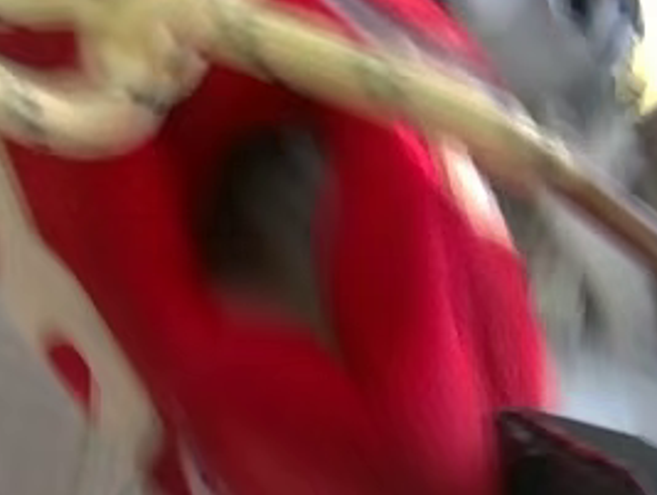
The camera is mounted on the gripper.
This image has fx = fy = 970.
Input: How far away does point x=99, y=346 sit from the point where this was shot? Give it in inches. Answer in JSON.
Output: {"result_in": 4.7}
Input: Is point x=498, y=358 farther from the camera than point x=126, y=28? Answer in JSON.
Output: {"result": true}
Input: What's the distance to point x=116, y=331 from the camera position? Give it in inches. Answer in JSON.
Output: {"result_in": 4.5}
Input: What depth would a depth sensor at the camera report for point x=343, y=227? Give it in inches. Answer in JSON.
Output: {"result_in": 3.9}
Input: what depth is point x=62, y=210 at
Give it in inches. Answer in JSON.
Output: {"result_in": 4.2}
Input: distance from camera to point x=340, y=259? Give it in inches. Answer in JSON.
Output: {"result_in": 3.9}
